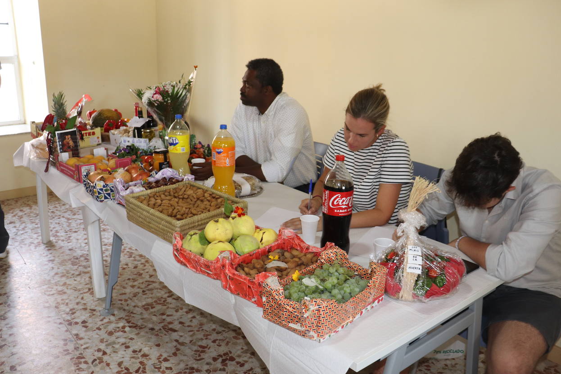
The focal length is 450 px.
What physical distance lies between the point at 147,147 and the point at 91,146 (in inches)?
18.1

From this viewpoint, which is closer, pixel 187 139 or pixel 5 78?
pixel 187 139

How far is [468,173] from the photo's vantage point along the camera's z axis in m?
1.55

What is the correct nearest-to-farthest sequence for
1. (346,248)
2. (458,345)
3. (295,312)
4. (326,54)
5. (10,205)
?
(295,312) → (346,248) → (458,345) → (326,54) → (10,205)

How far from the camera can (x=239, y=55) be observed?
3.78 meters

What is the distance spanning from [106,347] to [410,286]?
1623 mm

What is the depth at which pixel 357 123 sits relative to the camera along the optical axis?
1.87m

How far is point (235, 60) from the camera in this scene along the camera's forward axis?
3.82 meters

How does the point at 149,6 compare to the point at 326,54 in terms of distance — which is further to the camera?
the point at 149,6

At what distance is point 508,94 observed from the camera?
2.23 m

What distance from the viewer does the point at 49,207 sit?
3.97 metres

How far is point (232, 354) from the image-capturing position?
2.20m

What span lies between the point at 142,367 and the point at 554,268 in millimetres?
1785

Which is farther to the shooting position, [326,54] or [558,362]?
[326,54]

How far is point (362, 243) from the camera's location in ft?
5.55

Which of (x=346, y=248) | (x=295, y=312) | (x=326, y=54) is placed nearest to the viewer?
(x=295, y=312)

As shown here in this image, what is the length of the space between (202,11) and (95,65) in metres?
1.18

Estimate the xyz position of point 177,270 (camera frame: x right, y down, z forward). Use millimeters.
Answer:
(-355, 288, 1552)

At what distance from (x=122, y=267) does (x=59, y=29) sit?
2.40m

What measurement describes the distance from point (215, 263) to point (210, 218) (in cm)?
33

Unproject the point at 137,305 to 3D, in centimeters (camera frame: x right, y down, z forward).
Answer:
(-82, 67, 258)

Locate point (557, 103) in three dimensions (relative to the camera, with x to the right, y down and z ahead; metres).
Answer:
(1.27, -0.38, 2.07)

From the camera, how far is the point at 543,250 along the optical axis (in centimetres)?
159
